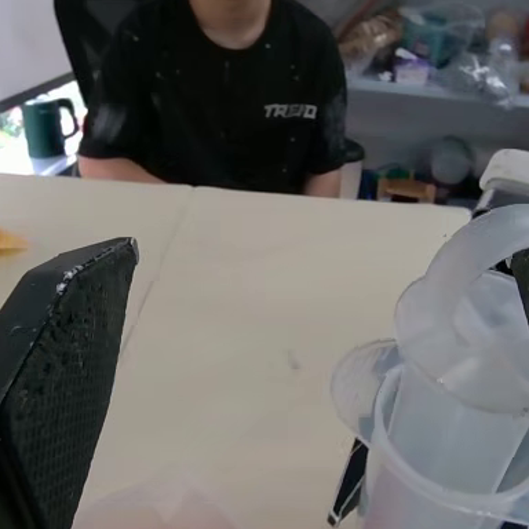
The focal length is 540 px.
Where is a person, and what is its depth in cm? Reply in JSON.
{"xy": [230, 65], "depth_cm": 91.0}
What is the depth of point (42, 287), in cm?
7.4
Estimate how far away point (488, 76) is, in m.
1.437
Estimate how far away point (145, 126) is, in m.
0.942
